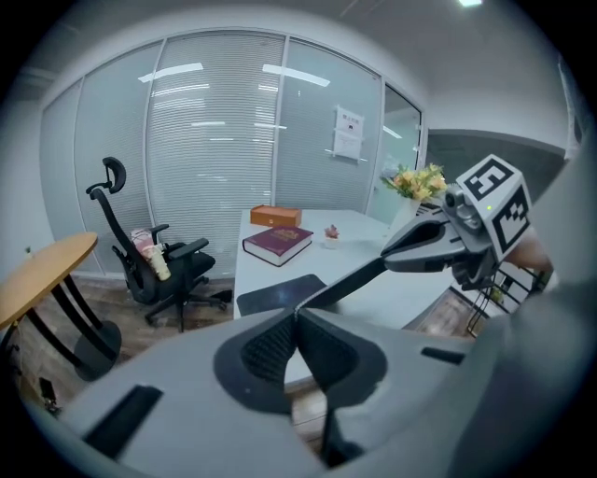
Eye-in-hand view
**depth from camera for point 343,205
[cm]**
144.3

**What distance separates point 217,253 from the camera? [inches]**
48.6

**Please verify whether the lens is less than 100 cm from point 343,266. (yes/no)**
Yes

